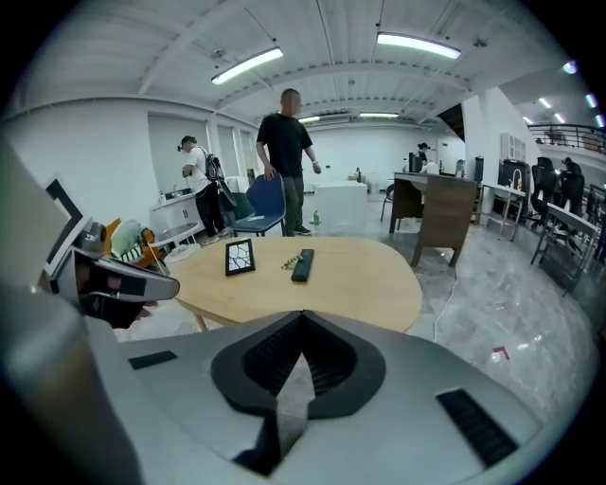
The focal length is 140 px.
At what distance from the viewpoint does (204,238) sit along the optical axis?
2166mm

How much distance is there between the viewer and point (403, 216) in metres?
1.502

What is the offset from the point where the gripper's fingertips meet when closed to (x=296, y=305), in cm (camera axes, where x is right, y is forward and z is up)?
(-0.4, 23.6, -11.2)

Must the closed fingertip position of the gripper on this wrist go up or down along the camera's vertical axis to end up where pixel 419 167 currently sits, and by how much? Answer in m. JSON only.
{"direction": "up", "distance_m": 0.661}

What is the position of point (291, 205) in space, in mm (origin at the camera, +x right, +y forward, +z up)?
(-114, 1573, 401)

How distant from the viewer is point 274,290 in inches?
15.79

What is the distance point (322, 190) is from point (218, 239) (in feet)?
5.884

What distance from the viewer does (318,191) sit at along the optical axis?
2089 mm

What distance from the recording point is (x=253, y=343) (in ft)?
0.206

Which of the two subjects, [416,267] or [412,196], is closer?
[416,267]

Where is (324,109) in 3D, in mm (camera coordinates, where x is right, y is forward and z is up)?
(670, 3235, 3817)

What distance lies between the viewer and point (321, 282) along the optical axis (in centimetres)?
41.1

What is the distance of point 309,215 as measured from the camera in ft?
9.438

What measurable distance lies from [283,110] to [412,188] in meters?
1.597

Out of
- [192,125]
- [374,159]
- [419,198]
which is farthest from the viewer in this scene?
[374,159]

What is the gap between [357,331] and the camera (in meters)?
0.073

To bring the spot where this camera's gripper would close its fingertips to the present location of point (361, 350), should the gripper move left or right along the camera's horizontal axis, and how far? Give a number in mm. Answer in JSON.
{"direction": "right", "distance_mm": 36}

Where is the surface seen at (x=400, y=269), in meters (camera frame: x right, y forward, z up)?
(0.325, 0.409, -0.095)

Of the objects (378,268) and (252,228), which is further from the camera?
(252,228)

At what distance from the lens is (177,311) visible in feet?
2.721

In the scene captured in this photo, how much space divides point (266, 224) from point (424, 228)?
1.238 m

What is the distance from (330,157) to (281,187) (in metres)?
4.616

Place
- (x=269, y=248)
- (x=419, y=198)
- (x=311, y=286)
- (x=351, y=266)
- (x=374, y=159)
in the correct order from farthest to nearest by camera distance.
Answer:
(x=374, y=159) > (x=419, y=198) > (x=269, y=248) > (x=351, y=266) > (x=311, y=286)

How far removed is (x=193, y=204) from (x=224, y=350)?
2762mm

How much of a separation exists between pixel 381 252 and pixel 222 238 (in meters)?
2.256

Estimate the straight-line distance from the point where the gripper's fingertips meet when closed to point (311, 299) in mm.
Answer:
272

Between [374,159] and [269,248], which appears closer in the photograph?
[269,248]
